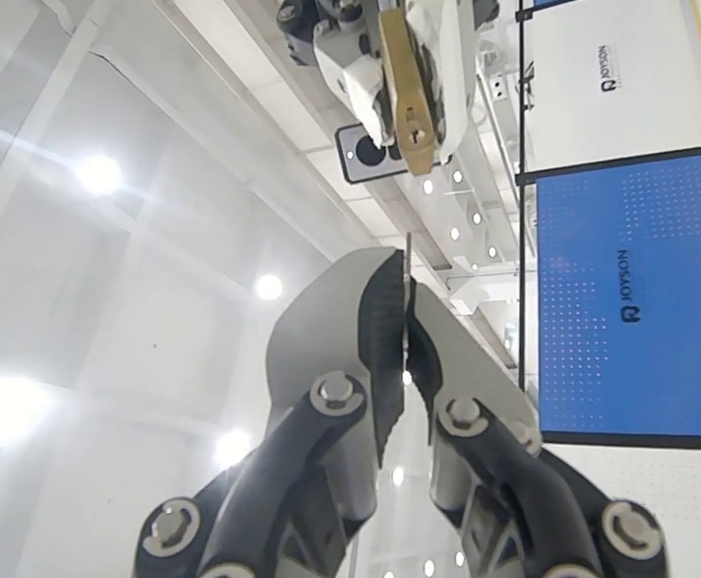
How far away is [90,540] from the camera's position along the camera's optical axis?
161.91 inches

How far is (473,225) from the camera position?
682.7 centimetres

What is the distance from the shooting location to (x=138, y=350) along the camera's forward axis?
443.7 cm

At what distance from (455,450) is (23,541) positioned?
490.9 cm

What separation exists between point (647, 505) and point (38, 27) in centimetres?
518.0

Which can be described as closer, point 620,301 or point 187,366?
point 620,301

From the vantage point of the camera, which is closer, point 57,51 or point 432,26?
point 432,26

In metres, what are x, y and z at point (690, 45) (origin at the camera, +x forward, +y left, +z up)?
(2.428, -1.958, 1.418)

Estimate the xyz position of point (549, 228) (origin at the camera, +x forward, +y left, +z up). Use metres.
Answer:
(2.406, -1.062, 0.322)

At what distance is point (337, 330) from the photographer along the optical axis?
4.03 inches

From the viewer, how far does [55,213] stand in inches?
155.00

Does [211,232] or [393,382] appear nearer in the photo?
[393,382]

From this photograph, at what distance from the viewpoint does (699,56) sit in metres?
2.380

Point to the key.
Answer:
(408, 257)

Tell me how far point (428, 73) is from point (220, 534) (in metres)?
0.135

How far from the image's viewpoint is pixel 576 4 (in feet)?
9.519

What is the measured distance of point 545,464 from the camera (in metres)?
0.079

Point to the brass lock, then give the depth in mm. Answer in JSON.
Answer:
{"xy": [407, 90], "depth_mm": 140}

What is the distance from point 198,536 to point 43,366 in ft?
14.842
